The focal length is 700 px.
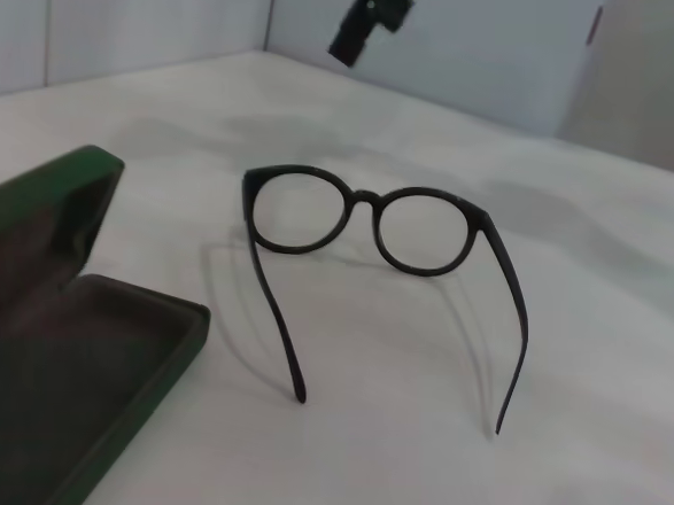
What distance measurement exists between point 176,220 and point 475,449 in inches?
8.91

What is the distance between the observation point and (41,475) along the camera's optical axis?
0.22 metres

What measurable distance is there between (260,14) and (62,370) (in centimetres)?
68.7

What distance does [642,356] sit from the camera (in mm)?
396

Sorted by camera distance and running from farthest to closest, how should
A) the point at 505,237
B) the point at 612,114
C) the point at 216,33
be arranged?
the point at 612,114
the point at 216,33
the point at 505,237

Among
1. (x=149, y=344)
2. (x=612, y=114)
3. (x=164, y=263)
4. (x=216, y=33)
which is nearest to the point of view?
(x=149, y=344)

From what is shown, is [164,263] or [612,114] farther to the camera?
[612,114]

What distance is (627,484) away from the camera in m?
0.29

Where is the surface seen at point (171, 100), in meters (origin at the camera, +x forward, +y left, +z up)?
(0.629, 0.148, 0.136)

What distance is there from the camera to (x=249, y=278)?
38.1cm

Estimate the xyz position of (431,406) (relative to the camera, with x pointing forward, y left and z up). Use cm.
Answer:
(31.4, -4.2, -6.9)

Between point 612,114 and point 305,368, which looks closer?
point 305,368

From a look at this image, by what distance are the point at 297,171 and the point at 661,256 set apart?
28.8cm

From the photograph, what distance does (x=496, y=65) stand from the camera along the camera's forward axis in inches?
31.71

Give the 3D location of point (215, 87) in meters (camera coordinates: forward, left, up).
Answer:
(0.700, 0.121, 0.165)

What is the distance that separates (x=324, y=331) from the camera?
351 mm

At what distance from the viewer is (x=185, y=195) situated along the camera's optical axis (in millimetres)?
459

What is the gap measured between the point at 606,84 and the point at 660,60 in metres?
0.12

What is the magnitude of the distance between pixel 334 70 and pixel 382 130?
220 millimetres

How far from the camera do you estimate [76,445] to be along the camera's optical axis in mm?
238

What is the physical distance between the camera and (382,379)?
1.068 feet

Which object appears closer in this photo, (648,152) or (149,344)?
(149,344)
